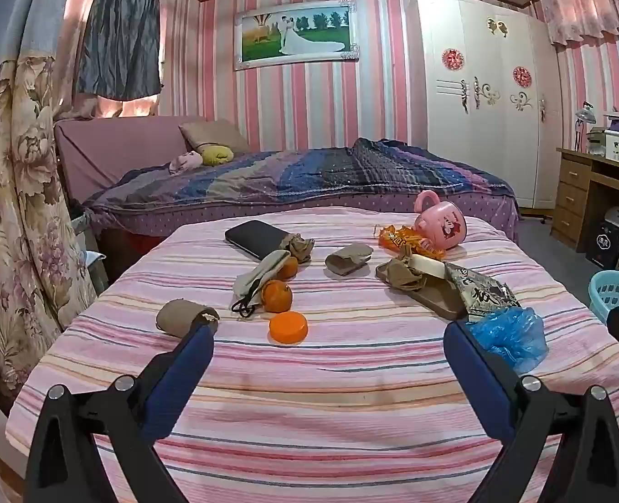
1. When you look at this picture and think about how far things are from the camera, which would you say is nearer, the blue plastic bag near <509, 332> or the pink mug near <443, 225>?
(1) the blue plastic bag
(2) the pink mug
1
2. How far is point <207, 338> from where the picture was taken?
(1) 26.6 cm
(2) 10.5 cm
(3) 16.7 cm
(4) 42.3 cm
2
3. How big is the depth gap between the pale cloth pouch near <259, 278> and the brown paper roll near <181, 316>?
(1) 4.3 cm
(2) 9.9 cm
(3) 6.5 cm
3
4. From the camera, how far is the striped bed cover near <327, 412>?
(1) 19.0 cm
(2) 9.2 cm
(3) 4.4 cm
1
